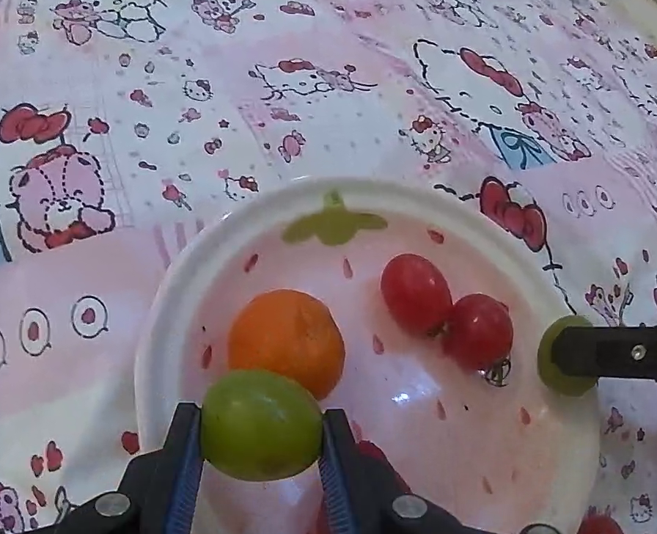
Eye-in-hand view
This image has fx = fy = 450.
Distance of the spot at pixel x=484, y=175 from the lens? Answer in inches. roughly 9.4 in
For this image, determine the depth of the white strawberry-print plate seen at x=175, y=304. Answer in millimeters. roughly 156 mm
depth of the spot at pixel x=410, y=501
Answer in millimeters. roughly 77 mm
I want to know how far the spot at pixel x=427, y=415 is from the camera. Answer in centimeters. roughly 18.5 cm
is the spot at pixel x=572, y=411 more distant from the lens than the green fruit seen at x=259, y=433 yes
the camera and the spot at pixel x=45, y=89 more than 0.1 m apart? yes
